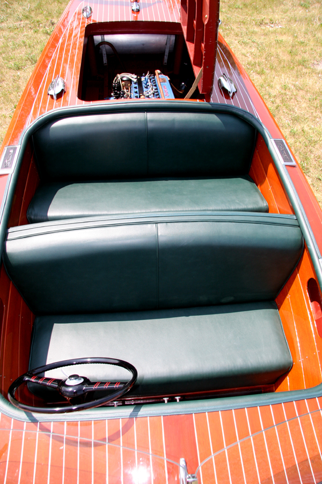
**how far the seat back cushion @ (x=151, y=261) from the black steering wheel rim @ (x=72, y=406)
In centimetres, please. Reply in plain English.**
Straight-line distance, the seat back cushion @ (x=151, y=261) to the black steering wheel rim @ (x=72, y=406): 61.5cm.

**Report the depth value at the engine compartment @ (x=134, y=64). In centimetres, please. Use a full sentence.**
The depth of the engine compartment @ (x=134, y=64) is 297.1cm.

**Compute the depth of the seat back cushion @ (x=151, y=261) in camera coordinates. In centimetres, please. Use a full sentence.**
In this image, the depth of the seat back cushion @ (x=151, y=261) is roughly 146.1cm.

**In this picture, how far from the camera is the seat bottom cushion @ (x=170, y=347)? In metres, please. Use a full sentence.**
In camera coordinates, the seat bottom cushion @ (x=170, y=347) has a depth of 1.519m.

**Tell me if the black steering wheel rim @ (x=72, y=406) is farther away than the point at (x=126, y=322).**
no

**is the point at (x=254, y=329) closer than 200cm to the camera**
yes

